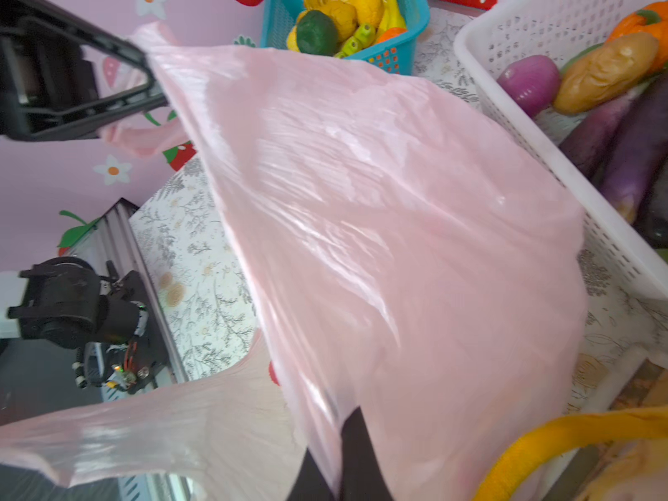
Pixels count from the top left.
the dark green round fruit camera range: 0.45 m
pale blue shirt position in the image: Not in this picture
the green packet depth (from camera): Green packet not found
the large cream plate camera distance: No large cream plate visible
